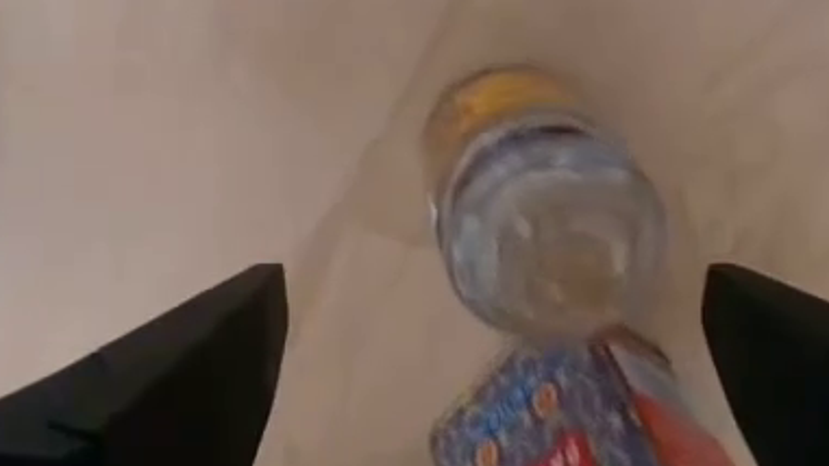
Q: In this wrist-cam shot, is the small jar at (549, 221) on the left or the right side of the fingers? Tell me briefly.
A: That's right.
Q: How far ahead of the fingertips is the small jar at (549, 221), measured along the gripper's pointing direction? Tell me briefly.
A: Approximately 1.3 cm.
